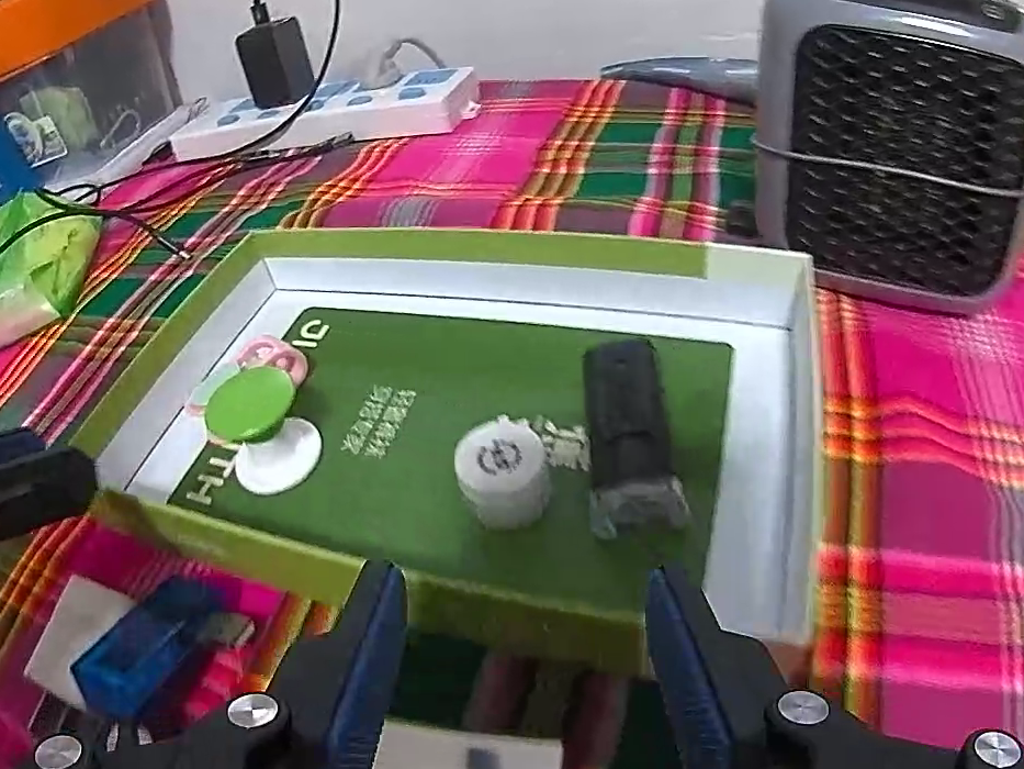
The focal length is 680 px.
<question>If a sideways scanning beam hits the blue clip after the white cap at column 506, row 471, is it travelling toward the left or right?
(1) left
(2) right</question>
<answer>(1) left</answer>
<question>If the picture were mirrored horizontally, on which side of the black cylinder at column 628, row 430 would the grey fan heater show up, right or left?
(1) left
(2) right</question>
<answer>(1) left</answer>
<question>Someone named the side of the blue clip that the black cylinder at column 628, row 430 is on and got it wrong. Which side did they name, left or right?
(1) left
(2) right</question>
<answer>(1) left</answer>
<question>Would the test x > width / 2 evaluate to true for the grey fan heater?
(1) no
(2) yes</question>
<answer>(2) yes</answer>
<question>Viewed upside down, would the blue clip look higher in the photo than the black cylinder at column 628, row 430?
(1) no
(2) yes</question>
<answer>(2) yes</answer>
